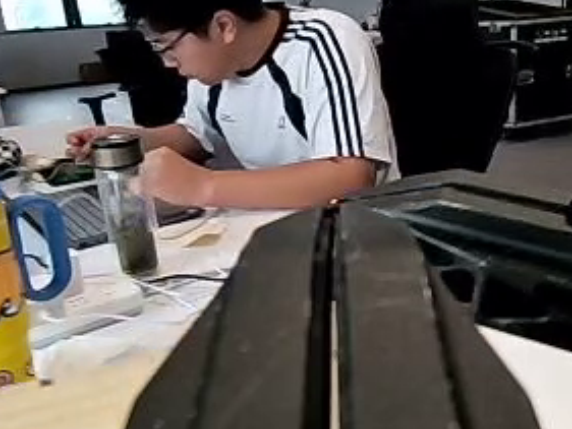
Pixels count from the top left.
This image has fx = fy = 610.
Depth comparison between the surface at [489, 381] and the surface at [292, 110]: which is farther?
The surface at [292, 110]
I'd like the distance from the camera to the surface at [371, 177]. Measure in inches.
~40.2 inches
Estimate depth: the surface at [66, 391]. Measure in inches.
~15.8 inches
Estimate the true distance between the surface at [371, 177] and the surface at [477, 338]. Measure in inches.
~38.0 inches
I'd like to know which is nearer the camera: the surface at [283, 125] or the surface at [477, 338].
The surface at [477, 338]
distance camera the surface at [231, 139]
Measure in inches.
~44.8 inches
